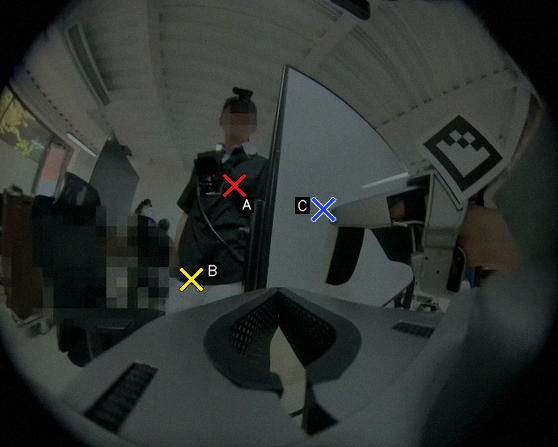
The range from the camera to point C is 28 cm.
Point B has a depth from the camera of 44 cm.
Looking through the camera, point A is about 45 cm away.
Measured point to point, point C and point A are 32 cm apart.
